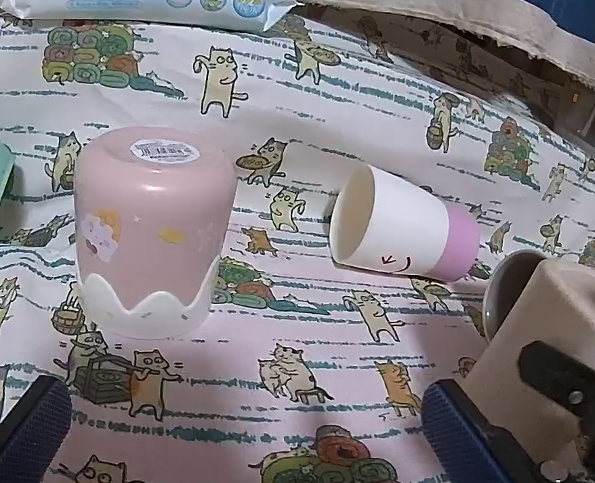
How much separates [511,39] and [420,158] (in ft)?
0.476

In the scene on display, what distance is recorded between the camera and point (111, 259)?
179 mm

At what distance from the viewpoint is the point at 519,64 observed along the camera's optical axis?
20.87 inches

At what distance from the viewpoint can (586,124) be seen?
41.2 cm

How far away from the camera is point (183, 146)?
20.5 cm

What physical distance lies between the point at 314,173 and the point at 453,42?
315 millimetres

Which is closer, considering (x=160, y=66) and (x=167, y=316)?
(x=167, y=316)

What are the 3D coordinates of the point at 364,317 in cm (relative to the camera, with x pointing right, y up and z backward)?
(4.6, -5.1, -27.7)

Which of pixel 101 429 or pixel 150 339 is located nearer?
pixel 101 429

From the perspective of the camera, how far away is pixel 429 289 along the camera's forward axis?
33.3 centimetres

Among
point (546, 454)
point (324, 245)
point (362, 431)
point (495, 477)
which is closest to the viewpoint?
point (495, 477)

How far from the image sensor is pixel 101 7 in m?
0.230

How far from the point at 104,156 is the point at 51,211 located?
6.29 inches

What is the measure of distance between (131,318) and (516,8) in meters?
0.387

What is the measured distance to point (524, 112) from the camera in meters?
0.470

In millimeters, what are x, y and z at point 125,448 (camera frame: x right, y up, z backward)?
(-70, -86, -147)

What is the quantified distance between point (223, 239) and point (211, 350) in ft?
0.196

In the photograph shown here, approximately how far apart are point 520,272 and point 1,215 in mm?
407

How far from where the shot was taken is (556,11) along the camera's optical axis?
0.309 meters

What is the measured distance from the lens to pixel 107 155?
0.572 feet

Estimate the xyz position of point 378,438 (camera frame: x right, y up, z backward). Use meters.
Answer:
(0.043, -0.097, -0.189)

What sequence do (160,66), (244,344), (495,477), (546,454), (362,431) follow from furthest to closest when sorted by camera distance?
(160,66)
(244,344)
(362,431)
(546,454)
(495,477)

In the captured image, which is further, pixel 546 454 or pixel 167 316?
pixel 167 316
